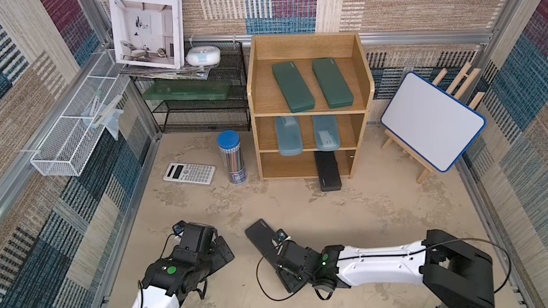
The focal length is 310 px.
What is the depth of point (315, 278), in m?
0.638
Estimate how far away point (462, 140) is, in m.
0.905
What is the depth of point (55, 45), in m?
0.749
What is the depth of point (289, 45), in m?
0.948
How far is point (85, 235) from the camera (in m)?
0.853
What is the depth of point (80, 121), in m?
0.775
